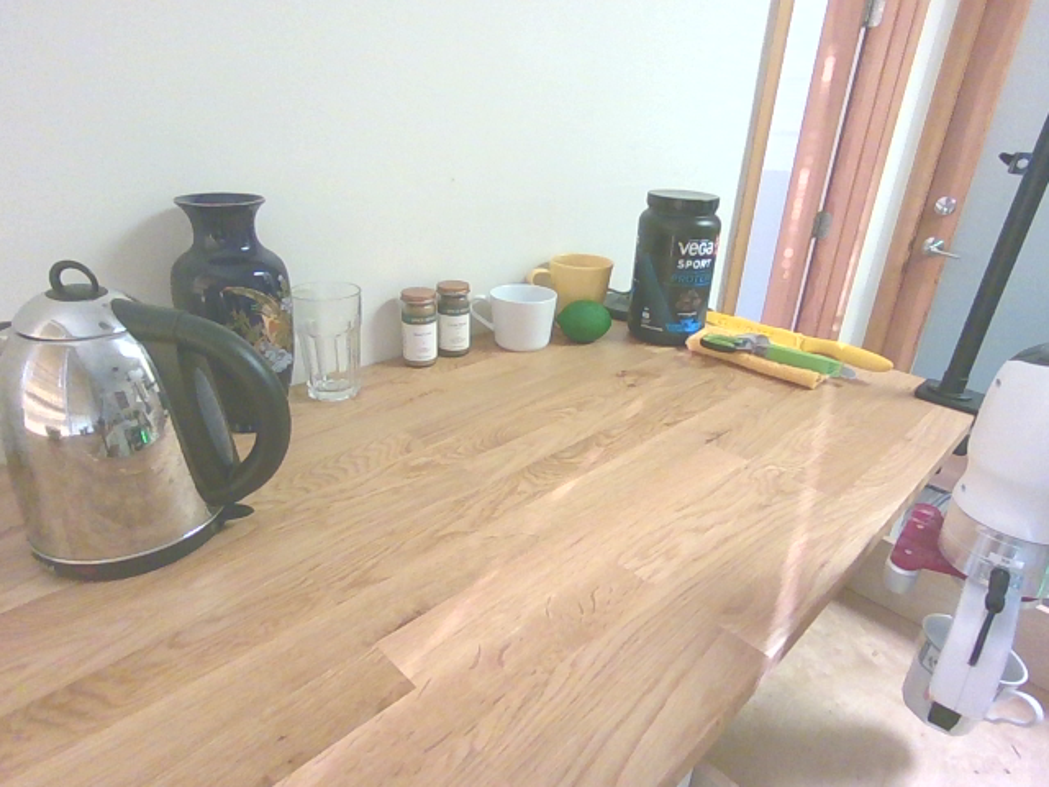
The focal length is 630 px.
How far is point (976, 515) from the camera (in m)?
0.459
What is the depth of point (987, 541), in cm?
45.3
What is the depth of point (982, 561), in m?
0.459
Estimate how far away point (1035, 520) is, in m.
0.432
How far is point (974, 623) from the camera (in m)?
0.435
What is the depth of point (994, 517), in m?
0.448
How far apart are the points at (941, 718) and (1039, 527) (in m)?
0.225
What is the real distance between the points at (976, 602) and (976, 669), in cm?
4.6
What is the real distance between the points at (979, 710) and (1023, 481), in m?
0.161
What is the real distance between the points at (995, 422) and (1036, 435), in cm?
2.6
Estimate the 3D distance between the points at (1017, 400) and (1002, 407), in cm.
1.1
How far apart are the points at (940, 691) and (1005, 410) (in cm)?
20.3
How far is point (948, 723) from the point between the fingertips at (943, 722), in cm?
1.3
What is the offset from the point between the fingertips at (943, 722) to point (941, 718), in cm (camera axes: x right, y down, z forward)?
-0.8, -0.8, -1.0
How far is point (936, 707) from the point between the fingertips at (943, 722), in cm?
2.6
